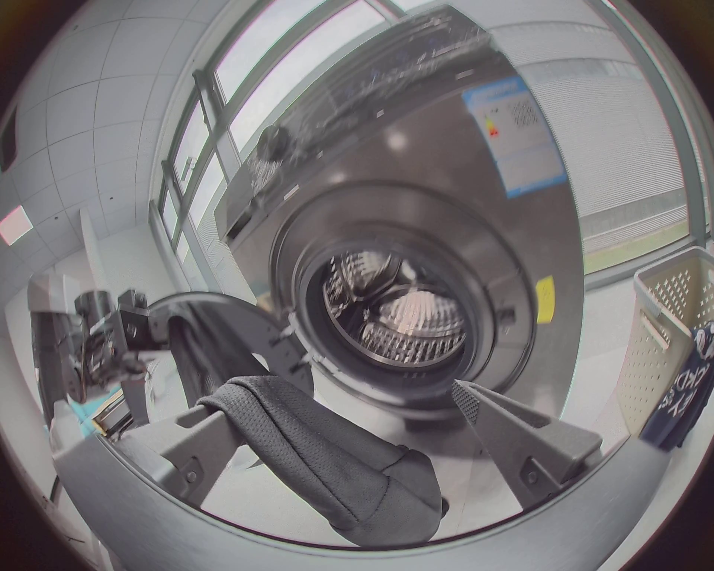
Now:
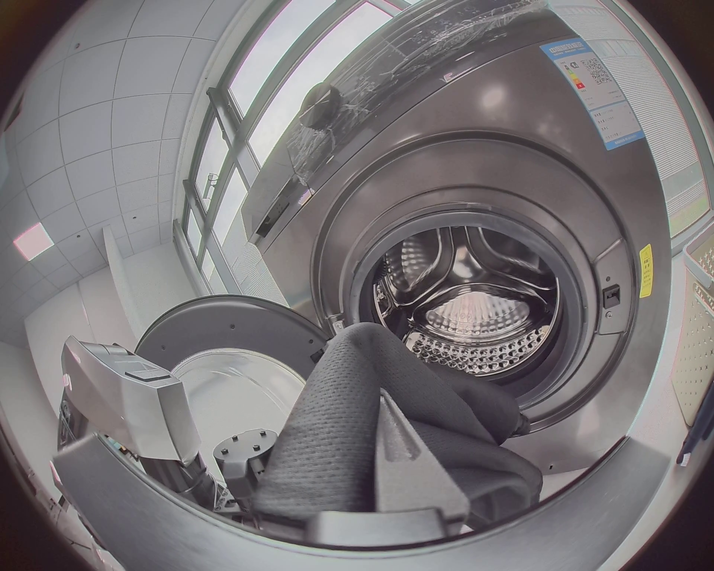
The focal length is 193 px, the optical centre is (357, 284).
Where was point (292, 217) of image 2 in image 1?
[254, 229]
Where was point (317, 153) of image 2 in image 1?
[269, 184]
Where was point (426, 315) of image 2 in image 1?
[380, 309]
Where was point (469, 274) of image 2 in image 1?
[415, 277]
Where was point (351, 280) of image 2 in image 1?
[299, 284]
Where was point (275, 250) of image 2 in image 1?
[242, 252]
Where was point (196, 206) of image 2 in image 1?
[173, 187]
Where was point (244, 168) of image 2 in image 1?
[222, 155]
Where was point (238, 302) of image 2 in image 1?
[211, 297]
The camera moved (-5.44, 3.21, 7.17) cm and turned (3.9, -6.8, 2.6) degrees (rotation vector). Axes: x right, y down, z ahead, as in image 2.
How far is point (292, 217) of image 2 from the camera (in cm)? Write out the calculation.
In image 1: (254, 229)
Lens distortion: too large to triangulate
Depth ≈ 28.3 cm
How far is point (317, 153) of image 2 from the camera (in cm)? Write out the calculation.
In image 1: (269, 184)
Lens distortion: too large to triangulate
Depth ≈ 20.7 cm
